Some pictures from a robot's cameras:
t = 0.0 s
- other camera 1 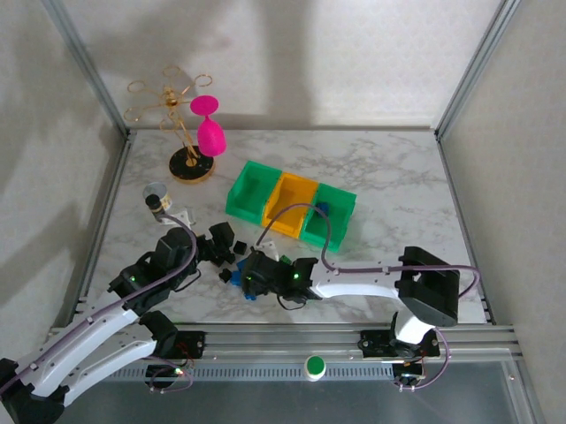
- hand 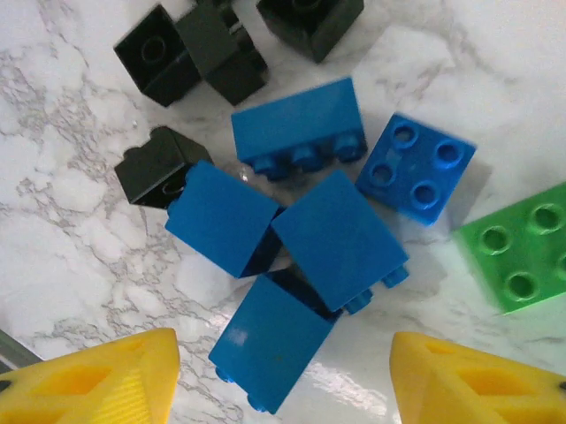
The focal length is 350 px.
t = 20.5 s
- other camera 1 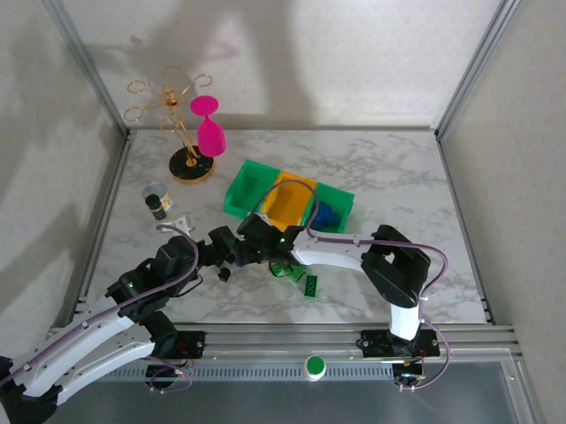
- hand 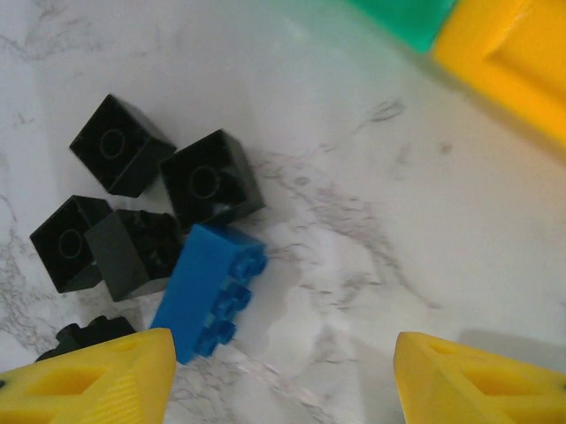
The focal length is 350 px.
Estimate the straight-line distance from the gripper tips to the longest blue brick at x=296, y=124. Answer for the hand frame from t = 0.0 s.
About 0.077 m.
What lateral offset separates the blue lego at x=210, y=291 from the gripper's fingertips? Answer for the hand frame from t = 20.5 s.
0.027 m to the left.
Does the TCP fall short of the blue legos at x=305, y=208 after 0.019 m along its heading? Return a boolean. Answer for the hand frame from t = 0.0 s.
True
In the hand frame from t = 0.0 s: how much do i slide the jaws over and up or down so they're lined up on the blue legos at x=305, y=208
0.007 m to the right and 0.023 m up.
